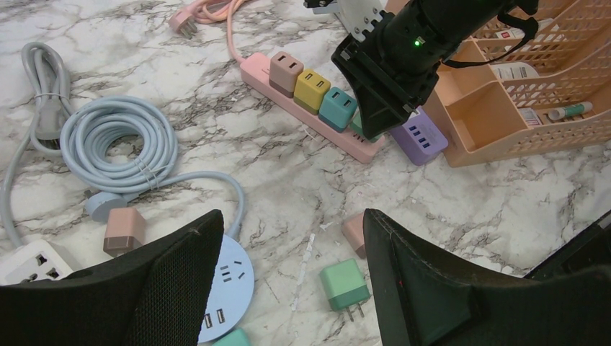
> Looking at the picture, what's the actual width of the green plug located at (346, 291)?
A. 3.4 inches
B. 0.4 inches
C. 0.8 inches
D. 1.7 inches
D
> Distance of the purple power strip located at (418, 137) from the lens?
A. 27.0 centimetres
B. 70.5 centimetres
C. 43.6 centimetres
C
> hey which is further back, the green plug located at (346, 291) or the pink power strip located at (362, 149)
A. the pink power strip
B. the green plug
A
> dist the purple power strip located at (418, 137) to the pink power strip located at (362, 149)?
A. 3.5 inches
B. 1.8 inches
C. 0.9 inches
A
